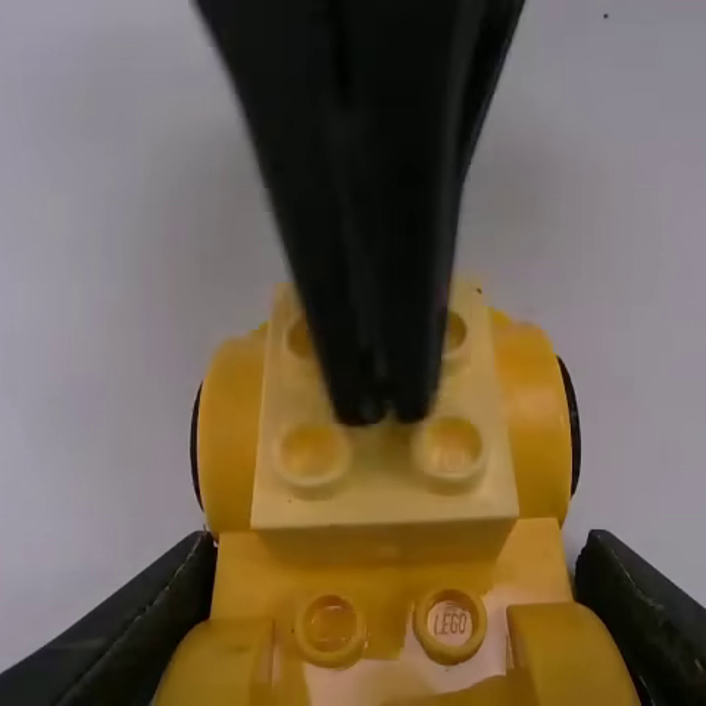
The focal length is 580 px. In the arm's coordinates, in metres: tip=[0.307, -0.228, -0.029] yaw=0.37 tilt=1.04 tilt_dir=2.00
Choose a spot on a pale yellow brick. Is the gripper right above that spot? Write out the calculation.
Pale yellow brick: at (384, 484)
Where the gripper would land: (392, 567)
Gap right in the image ~ 0.002 m
Gap up in the image ~ 0.003 m
Image right, in the arm's axes = (cos(yaw), sin(yaw)) = (cos(0.37), sin(0.37)) = (0.932, 0.362)
Image up, in the arm's axes = (-sin(yaw), cos(yaw)) = (-0.362, 0.932)
Move = gap right * image right + gap up * image up = 0.002 * (0.932, 0.362) + 0.003 * (-0.362, 0.932) = (0.001, 0.004) m
Target = tip + move = (0.307, -0.228) + (0.001, 0.004) = (0.308, -0.224) m
Length of the move = sqrt(0.001**2 + 0.004**2) = 0.004 m
Lined up (within 0.02 m)? 0.004 < 0.02, so yes
